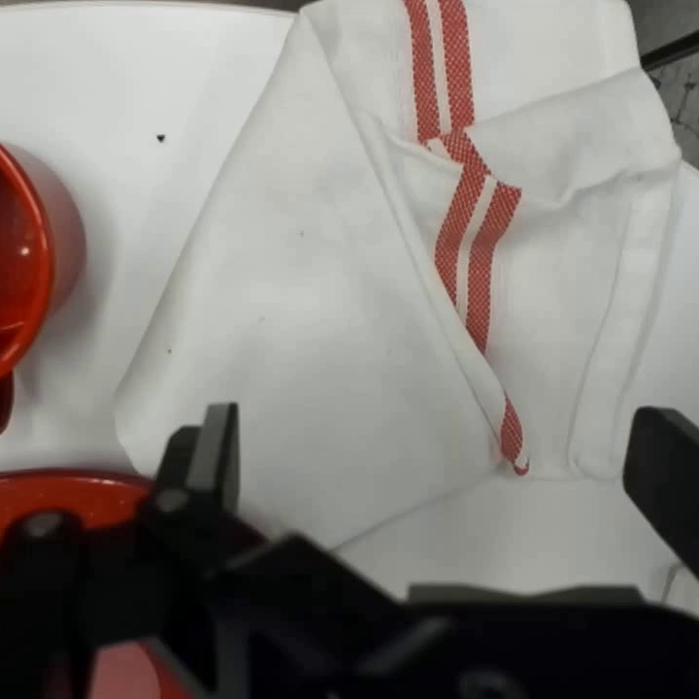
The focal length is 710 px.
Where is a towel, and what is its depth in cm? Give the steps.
Position in the image: (406, 302)
Edge pixels: (199, 215), (650, 309)
Span in the image = sqrt((650 - 199)^2 + (309 - 215)^2) = 461 px
Actual span ≈ 18.5 cm
Depth = focal length * actual span / span in the image = 710 * 18.5 / 461 = 28.5 cm
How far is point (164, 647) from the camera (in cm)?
11.4
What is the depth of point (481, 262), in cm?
29.2
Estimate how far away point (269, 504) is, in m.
0.321
